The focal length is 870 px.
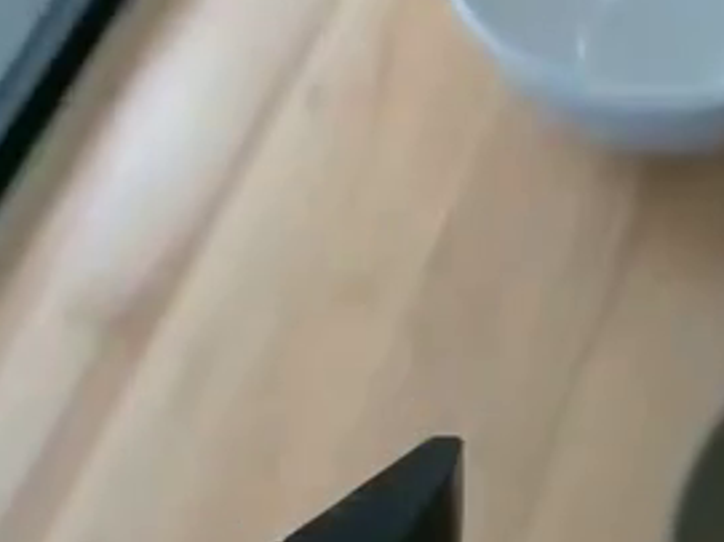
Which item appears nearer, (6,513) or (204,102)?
(6,513)

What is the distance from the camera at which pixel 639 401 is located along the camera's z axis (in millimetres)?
272

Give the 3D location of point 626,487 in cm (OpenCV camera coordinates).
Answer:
(8.4, 6.9, 26.3)

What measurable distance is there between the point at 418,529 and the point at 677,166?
25.1cm

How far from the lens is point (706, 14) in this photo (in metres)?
0.293

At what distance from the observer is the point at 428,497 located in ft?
0.283

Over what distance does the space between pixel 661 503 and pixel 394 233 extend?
13.7cm

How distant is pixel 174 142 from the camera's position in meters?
0.373

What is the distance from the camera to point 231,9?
0.392 m

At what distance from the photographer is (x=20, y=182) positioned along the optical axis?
0.389 meters

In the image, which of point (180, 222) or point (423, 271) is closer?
point (423, 271)

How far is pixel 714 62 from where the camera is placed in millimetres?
290

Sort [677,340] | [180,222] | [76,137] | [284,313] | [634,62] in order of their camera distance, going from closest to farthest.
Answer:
[677,340]
[634,62]
[284,313]
[180,222]
[76,137]

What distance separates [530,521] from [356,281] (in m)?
0.108

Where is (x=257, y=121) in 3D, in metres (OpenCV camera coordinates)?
(-0.039, -0.059, 0.365)

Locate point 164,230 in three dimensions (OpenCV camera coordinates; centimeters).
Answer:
(-7.3, -1.5, 35.8)

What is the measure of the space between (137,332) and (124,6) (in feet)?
0.503

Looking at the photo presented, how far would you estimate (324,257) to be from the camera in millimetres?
331

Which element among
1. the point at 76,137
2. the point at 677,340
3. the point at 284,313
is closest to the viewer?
the point at 677,340

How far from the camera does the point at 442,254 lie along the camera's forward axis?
31.7 cm

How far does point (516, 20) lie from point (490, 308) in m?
0.097

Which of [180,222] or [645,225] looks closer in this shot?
[645,225]
